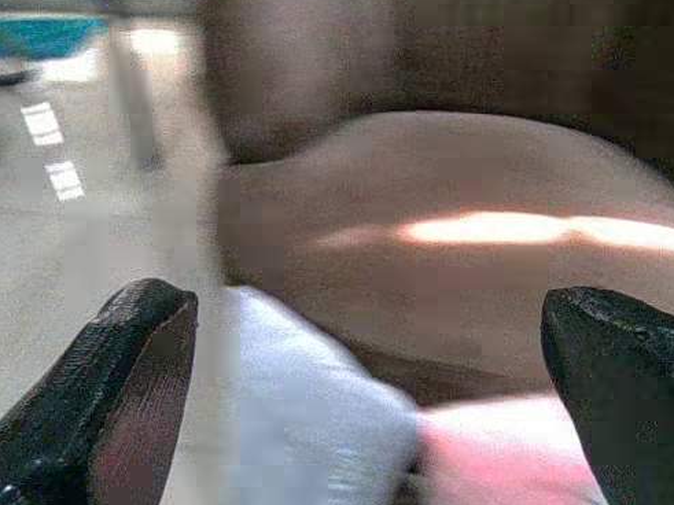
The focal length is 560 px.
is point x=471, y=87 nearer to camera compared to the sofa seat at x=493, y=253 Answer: No.
